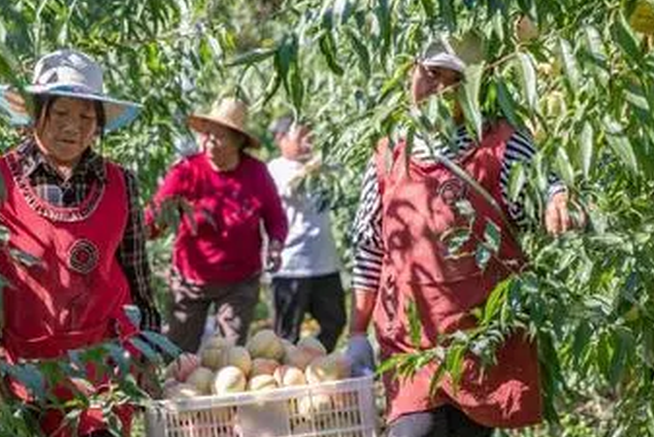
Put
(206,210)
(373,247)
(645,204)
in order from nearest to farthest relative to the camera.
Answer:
(645,204)
(373,247)
(206,210)

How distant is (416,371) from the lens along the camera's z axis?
4445 millimetres

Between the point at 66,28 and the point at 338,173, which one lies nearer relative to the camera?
the point at 66,28

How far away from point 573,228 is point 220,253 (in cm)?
355

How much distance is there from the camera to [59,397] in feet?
14.5

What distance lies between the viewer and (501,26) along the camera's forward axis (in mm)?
3705

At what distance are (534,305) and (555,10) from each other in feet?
2.33

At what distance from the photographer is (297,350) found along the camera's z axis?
4.92 meters

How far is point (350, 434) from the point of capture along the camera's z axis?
4567mm

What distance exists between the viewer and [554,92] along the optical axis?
4.43m

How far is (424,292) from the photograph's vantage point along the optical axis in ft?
15.2

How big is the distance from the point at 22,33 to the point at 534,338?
71.7 inches

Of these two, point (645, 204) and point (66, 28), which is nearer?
point (645, 204)

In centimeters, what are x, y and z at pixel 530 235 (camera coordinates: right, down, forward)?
(51, 4, 432)

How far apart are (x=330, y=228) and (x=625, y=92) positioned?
5.31m

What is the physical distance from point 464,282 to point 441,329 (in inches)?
5.5

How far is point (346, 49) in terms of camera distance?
6.01 m

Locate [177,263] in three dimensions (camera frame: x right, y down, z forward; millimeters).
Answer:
(-685, 205, 7814)

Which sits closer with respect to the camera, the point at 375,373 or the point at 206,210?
the point at 375,373

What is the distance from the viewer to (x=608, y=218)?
13.5ft

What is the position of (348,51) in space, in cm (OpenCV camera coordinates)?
(7, -58, 595)

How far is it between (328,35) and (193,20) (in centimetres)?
268

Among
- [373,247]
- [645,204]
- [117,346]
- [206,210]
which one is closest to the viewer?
[117,346]
